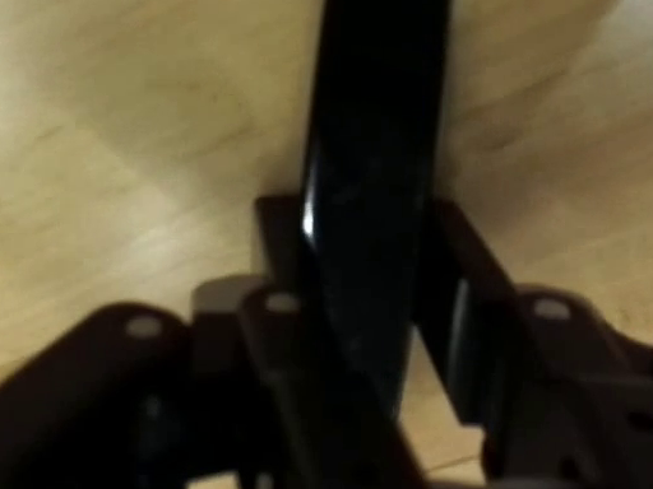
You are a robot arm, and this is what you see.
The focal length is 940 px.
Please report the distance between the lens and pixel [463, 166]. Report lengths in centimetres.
I'd say 17 cm.

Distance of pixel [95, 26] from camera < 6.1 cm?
No

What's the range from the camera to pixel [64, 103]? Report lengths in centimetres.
I'd estimate 15 cm.

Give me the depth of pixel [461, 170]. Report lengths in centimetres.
About 17 cm.

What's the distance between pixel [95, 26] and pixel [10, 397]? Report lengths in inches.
About 3 in.

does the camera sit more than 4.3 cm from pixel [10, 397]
Yes

